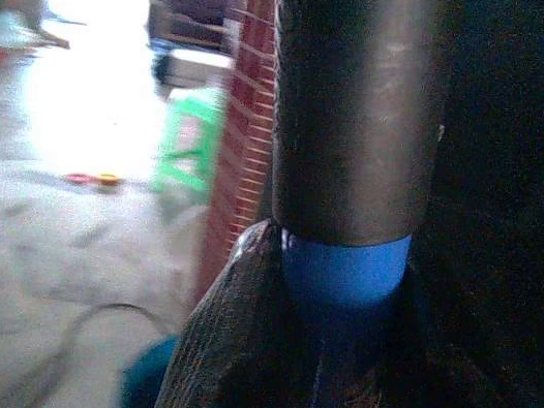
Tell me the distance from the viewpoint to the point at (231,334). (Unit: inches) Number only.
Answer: 2.4
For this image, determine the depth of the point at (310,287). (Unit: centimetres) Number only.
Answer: 6.5
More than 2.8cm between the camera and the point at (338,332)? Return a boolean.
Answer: true
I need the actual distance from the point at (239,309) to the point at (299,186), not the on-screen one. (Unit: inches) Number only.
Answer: 0.8
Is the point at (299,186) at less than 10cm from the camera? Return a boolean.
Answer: true
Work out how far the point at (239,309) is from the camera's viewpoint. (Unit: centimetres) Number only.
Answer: 6.2
